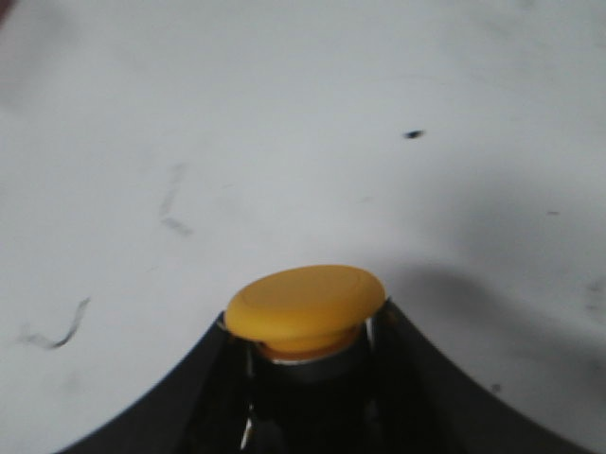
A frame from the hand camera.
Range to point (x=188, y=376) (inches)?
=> Point (x=188, y=376) sits about 3.3 in away.
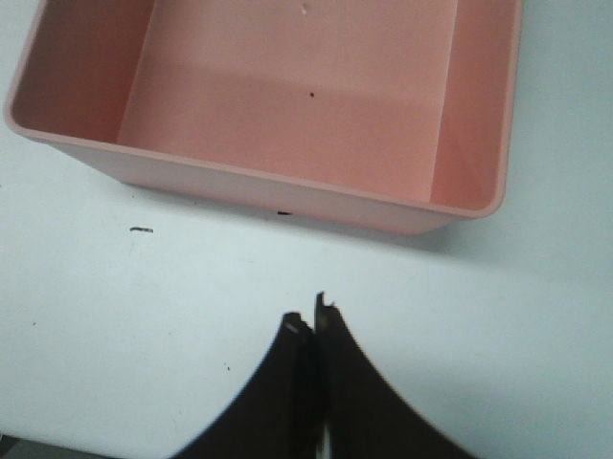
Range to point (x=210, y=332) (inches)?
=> Point (x=210, y=332) sits about 12.1 in away.
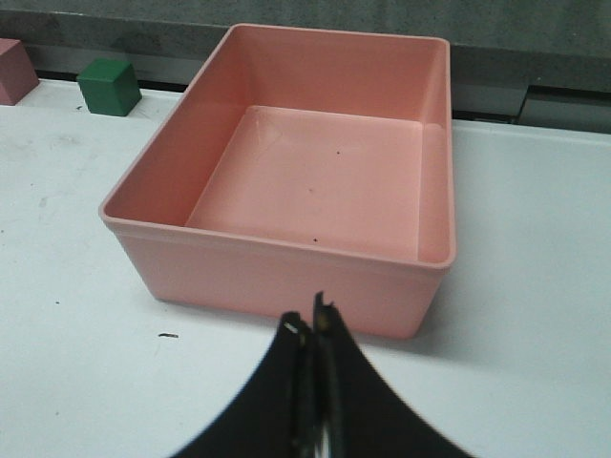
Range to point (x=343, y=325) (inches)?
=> Point (x=343, y=325) sits about 4.1 in away.
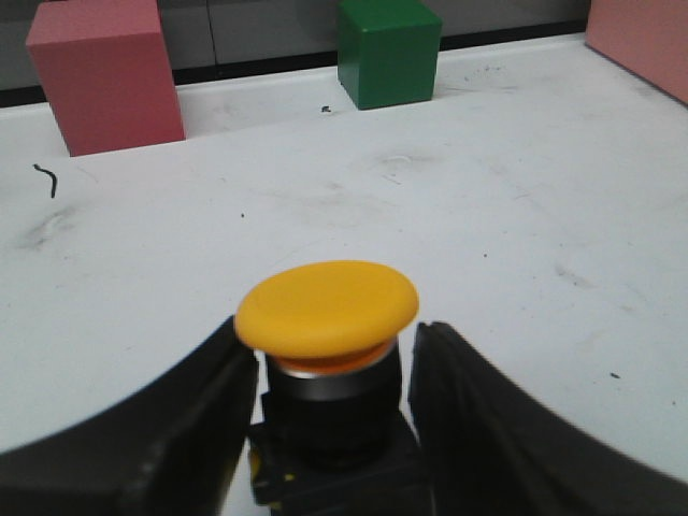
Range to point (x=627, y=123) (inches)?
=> Point (x=627, y=123) sits about 12.1 in away.
